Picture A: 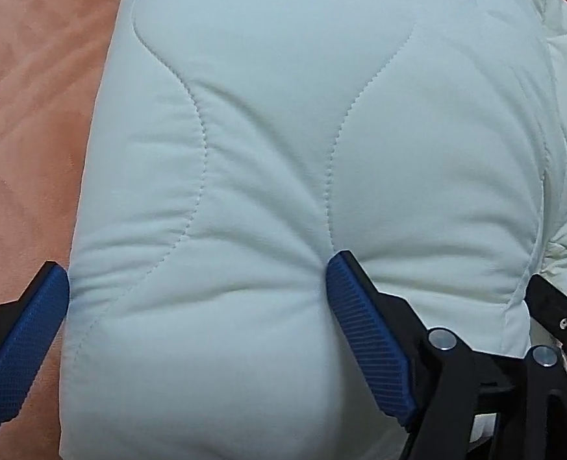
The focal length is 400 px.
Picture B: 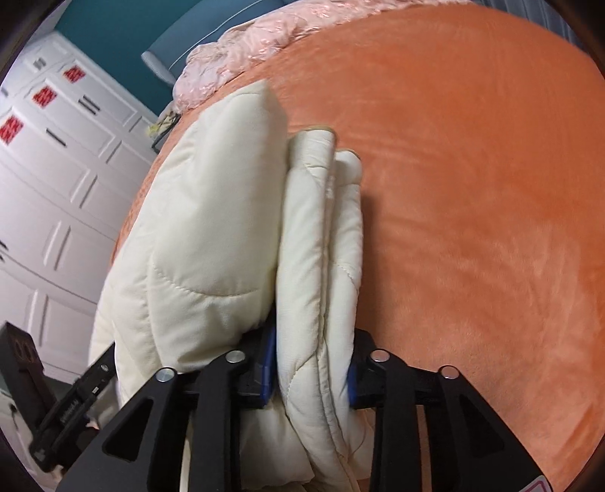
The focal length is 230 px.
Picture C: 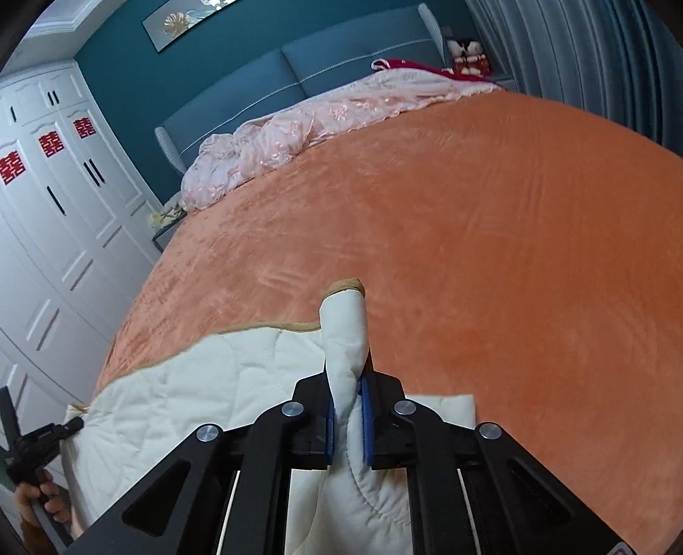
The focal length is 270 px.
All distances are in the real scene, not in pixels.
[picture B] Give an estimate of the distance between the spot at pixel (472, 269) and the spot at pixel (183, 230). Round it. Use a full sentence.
The straight-line distance between the spot at pixel (472, 269) and the spot at pixel (183, 230) is 0.16 m.

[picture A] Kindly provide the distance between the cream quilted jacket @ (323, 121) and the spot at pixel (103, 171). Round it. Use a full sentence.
The Euclidean distance from the cream quilted jacket @ (323, 121) to the spot at pixel (103, 171) measures 0.07 m.

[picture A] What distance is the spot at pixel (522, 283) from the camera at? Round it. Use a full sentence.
The spot at pixel (522, 283) lies at roughly 0.14 m from the camera.

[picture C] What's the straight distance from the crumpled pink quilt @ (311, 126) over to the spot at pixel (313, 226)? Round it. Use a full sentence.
Going straight from the crumpled pink quilt @ (311, 126) to the spot at pixel (313, 226) covers 0.81 m.

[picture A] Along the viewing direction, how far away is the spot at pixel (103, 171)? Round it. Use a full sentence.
Relative to the camera, the spot at pixel (103, 171) sits at a depth of 0.12 m.

